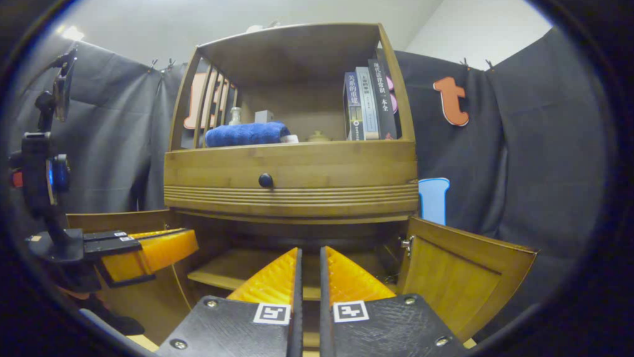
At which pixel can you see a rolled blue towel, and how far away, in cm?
(245, 133), 36.3 cm

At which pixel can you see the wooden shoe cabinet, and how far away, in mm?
[289, 177], 331 mm

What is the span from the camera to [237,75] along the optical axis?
0.637 metres

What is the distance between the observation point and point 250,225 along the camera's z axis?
69.7 centimetres

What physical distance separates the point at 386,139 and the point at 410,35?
2.476 m

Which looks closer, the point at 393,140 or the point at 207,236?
the point at 393,140

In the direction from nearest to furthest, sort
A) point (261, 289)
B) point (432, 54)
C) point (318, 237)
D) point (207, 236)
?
1. point (261, 289)
2. point (207, 236)
3. point (318, 237)
4. point (432, 54)

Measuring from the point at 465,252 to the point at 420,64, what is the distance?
97.4 cm

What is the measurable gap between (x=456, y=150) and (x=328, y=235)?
0.662 meters

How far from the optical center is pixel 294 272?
0.351 ft

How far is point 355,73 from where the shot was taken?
488 millimetres

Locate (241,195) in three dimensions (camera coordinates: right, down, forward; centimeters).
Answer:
(-13.1, 3.5, 33.1)

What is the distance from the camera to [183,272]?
391mm

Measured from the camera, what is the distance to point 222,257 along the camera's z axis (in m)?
0.559

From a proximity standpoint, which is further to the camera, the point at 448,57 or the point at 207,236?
the point at 448,57

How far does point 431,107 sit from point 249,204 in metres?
0.826

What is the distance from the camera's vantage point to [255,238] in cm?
69.4

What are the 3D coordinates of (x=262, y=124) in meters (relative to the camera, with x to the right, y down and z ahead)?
(-0.109, -0.124, 0.381)

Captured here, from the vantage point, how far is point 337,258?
0.125 metres
